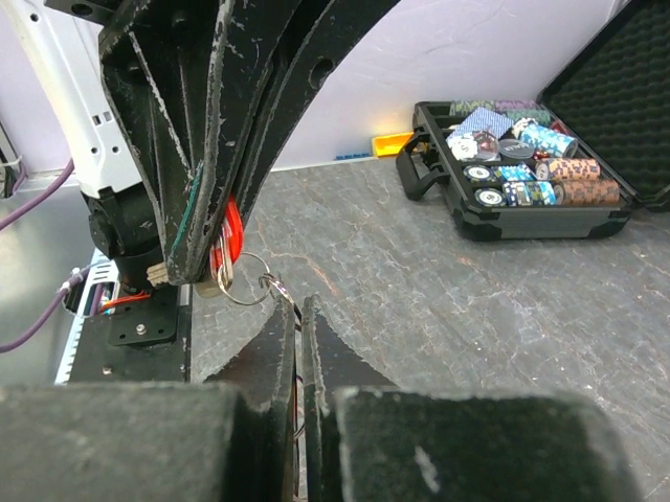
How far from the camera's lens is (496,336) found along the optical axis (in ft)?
1.571

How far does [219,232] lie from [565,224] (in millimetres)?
539

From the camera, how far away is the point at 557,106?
77.3 centimetres

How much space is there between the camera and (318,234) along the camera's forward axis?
60.8 centimetres

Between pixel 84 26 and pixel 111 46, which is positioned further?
pixel 84 26

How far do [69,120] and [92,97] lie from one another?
29mm

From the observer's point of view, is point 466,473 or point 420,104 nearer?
point 466,473

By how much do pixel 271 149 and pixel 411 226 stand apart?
0.499m

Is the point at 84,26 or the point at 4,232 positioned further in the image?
the point at 4,232

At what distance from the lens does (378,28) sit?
0.705m

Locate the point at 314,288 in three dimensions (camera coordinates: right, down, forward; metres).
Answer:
(-0.025, 0.043, 0.529)

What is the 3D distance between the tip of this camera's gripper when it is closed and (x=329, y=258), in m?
0.422

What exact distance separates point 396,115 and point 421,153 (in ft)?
0.406

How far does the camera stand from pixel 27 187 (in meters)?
0.691

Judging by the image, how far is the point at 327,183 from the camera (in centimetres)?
70.2

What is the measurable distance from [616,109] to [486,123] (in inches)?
6.94

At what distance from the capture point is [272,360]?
0.293ft

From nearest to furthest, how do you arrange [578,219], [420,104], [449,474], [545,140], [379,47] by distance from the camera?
[449,474]
[578,219]
[545,140]
[379,47]
[420,104]

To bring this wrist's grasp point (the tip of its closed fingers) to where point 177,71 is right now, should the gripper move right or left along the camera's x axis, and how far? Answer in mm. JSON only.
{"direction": "left", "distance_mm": 37}

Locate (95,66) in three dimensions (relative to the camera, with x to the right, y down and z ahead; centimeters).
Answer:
(-20.3, -15.7, 36.9)

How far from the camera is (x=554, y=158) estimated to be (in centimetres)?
64.1

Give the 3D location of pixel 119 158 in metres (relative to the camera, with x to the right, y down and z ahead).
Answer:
(-0.198, -0.085, 0.403)

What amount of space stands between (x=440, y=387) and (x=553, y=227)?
0.274 m

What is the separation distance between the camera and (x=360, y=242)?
23.43 inches

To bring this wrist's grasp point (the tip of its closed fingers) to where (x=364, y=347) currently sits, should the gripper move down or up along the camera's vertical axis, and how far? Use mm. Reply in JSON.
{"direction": "down", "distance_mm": 82}

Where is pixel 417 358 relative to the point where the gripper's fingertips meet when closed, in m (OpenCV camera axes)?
(0.093, 0.090, 0.307)

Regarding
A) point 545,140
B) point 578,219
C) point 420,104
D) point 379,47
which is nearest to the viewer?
point 578,219
